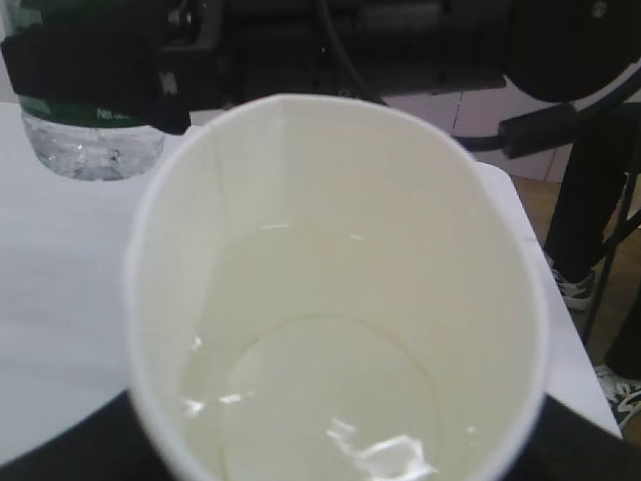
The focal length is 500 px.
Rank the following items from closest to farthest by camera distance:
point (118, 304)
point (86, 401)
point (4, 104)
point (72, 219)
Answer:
point (86, 401)
point (118, 304)
point (72, 219)
point (4, 104)

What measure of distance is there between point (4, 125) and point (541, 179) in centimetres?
185.5

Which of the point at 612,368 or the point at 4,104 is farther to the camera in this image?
the point at 612,368

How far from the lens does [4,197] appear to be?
1.293 ft

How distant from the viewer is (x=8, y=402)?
9.86 inches

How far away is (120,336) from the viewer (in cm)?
29.1

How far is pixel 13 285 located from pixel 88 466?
0.982ft

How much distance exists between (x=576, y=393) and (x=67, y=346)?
0.927 ft

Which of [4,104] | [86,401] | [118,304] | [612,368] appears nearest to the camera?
[86,401]

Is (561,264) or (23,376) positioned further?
(561,264)

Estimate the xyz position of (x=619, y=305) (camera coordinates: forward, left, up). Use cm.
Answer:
(142.2, -83.4, -17.9)

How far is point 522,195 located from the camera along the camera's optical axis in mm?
1833

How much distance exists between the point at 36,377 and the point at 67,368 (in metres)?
0.014

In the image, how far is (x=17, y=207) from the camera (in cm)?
38.5

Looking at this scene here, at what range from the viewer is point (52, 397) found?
256mm

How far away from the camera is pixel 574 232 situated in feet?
4.164

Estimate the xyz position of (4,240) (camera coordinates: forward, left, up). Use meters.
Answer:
(0.351, 0.217, 0.000)

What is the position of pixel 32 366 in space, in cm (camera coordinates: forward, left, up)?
(26.9, 15.1, -6.6)

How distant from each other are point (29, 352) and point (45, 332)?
0.015 meters

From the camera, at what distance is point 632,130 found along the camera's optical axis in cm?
106.3

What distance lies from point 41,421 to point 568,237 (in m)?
1.294

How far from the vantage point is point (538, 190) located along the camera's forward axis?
1879mm

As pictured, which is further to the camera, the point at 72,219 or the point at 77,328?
the point at 72,219
